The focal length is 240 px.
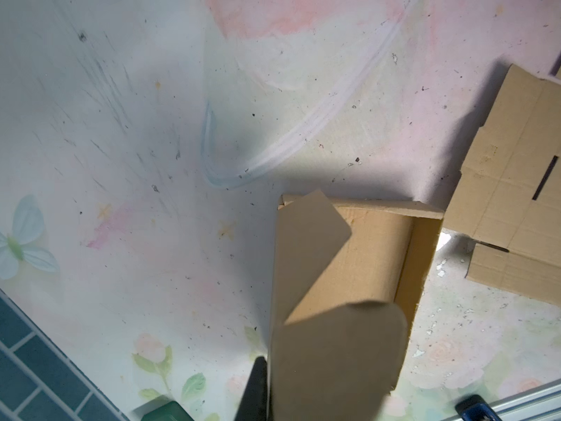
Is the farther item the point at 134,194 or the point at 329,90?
the point at 134,194

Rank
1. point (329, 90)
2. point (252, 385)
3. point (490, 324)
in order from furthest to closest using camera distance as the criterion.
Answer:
point (490, 324) → point (329, 90) → point (252, 385)

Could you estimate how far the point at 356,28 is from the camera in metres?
0.220

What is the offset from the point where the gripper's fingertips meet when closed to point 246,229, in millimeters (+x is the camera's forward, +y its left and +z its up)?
(171, 33, 37)

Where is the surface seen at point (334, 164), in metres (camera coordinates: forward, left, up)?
(0.245, -0.053, 0.042)

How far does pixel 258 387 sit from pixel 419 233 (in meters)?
0.231

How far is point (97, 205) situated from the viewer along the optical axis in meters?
0.255

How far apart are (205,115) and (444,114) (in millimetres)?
227

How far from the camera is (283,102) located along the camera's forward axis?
9.15 inches

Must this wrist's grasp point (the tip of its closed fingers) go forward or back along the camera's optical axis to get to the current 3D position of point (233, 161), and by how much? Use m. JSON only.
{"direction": "forward", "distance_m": 0.155}

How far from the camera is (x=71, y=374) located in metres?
0.344

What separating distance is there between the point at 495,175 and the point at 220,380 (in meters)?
0.387

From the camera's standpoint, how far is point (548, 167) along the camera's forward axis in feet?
0.797

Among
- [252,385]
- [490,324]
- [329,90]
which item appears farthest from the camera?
[490,324]

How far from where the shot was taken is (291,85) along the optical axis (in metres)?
0.229

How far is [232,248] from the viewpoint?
0.266m

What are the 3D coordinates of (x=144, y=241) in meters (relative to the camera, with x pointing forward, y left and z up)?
(0.264, 0.158, -0.034)

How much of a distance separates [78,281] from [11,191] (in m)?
0.117

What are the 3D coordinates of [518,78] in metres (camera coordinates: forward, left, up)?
(0.221, -0.202, 0.104)

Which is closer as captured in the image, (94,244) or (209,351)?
(94,244)

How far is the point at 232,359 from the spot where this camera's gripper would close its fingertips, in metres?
0.255

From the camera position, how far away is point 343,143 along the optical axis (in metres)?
0.241

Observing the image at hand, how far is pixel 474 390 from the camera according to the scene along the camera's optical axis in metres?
0.311

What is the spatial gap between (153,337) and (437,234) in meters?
0.348

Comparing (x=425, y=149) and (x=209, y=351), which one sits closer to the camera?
(x=425, y=149)

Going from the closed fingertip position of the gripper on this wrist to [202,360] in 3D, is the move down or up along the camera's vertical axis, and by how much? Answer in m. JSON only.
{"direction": "down", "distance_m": 0.132}

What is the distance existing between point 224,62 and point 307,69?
7.6cm
